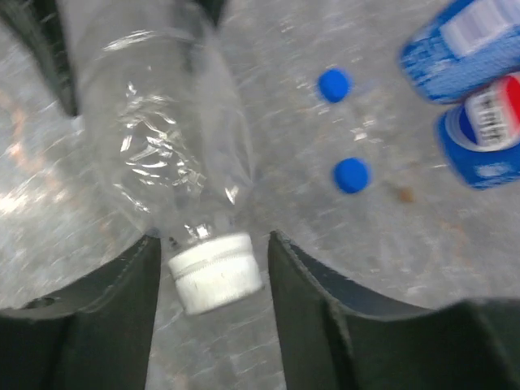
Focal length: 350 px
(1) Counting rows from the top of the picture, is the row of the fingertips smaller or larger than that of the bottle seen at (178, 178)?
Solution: Larger
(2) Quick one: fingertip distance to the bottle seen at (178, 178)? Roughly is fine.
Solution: 36 millimeters
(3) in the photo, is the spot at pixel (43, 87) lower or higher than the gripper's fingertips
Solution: Higher
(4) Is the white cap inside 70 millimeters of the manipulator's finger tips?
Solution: Yes
